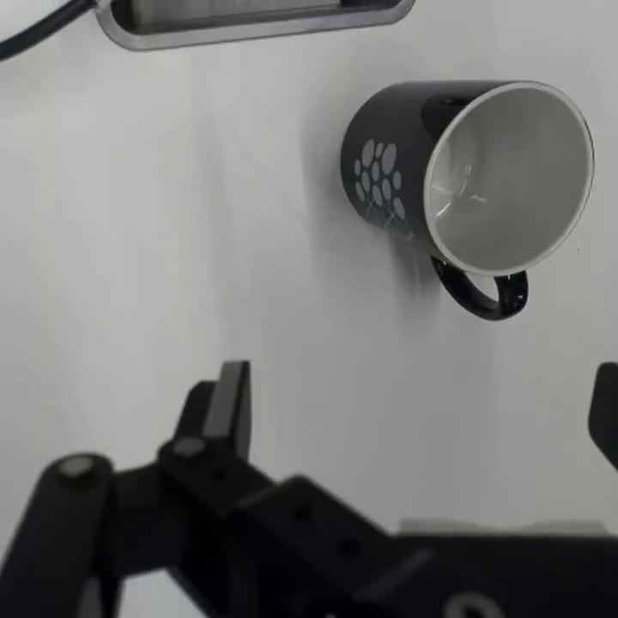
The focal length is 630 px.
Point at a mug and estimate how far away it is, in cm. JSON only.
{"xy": [468, 160], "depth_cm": 36.8}
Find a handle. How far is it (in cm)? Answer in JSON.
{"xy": [491, 310], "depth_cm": 31.9}
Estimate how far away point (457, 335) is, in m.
0.409
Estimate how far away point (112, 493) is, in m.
0.104
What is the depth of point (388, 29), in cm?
33.8
